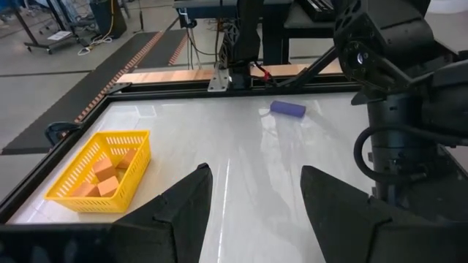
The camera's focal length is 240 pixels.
Prompt: Please estimate how far the purple block lies ahead of the gripper tips along its pointing axis. Measure in centimetres.
Response: 42.8 cm

Prompt: Which way, and how far, should the hand shift sideways to be centered on the purple block? Measure in centimetres.
Response: right: 10.4 cm

